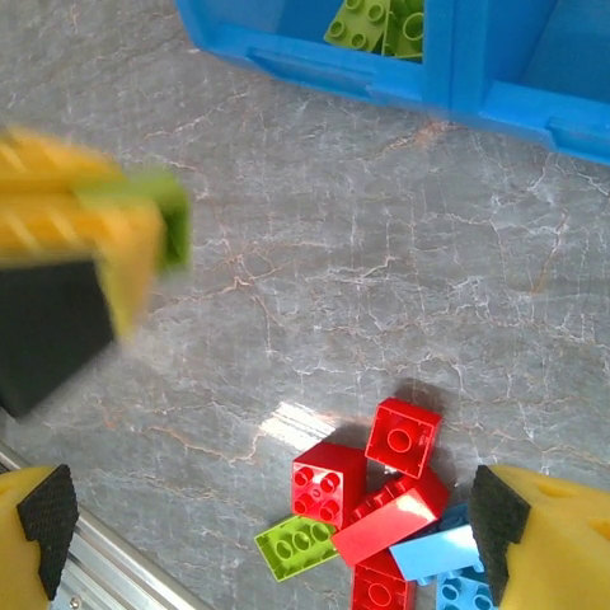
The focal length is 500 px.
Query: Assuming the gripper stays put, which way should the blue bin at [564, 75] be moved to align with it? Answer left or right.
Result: left
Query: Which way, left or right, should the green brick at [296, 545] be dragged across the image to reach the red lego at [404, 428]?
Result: right
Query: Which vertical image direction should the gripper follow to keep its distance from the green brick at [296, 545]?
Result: up
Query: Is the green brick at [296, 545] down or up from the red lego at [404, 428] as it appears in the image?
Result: down
